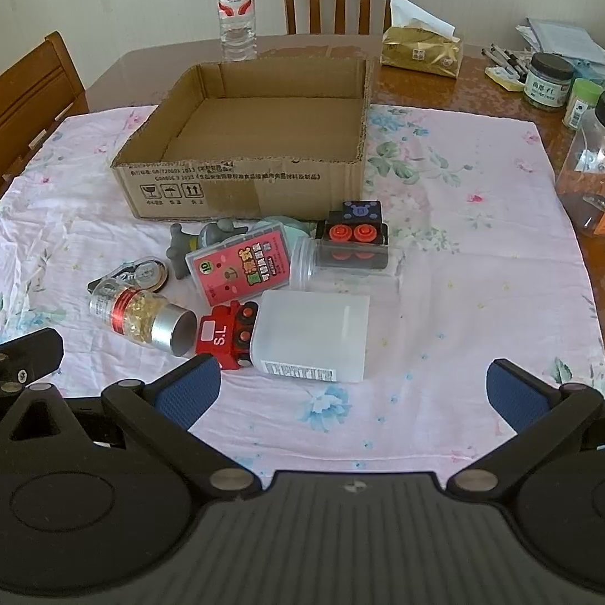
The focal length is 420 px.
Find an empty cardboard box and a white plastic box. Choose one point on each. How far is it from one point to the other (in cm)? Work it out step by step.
Empty cardboard box: at (252, 183), depth ≈ 37.3 cm
White plastic box: at (313, 336), depth ≈ 30.1 cm
Gap across the image ≈ 14.3 cm
Depth gap = 37.3 − 30.1 = 7.2 cm
Distance = √(gap across the image² + depth gap²) = √(14.3² + 7.2²) = 16.0 cm
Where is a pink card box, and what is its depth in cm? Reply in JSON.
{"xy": [244, 272], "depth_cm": 34.7}
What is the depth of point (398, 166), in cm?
47.6
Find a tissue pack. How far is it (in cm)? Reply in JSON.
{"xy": [422, 46], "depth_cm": 60.8}
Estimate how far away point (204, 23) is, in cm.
129.3
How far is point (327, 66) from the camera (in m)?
0.522
